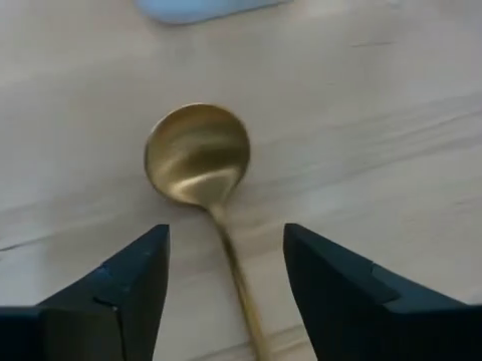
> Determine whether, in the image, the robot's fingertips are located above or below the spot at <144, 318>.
In the image, the robot's fingertips are above the spot at <144, 318>.
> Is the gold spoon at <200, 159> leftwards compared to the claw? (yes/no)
Yes
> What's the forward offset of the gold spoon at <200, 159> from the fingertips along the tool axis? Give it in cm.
About 1.3 centimeters along the axis.
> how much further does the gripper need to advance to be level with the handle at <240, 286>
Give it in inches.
Around 0.5 inches forward.
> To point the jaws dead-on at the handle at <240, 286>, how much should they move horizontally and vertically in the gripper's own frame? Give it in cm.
Move the gripper 0.6 centimeters right and 2.8 centimeters down.
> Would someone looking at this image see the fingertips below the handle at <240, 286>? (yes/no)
No.
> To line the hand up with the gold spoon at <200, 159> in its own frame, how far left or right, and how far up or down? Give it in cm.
Shift 1.0 centimeters left and 2.4 centimeters up.
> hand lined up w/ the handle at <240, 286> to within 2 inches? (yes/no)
Yes
